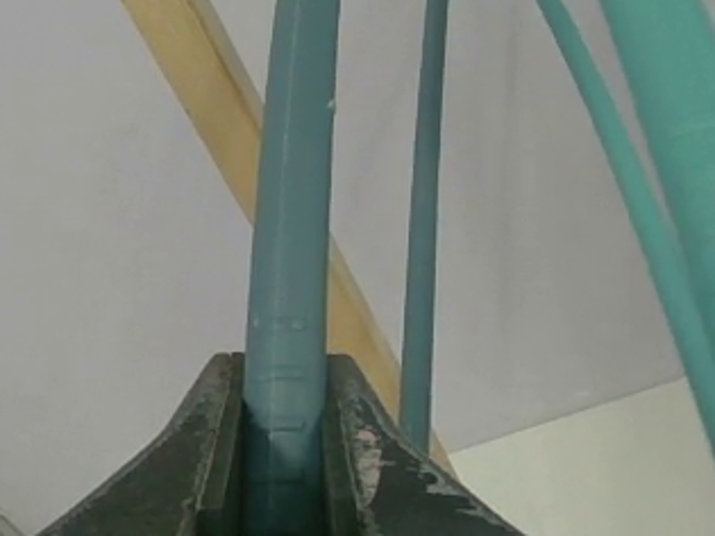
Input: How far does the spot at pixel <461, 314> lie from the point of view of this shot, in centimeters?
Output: Depth: 61.3 centimeters.
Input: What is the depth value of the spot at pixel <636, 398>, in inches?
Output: Close to 26.1 inches.
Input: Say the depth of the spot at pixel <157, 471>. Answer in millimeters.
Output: About 97 millimeters.
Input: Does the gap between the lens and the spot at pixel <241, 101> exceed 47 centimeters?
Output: No.
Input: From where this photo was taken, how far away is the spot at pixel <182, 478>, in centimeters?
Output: Approximately 9.5 centimeters.
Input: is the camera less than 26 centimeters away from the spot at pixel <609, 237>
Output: No.
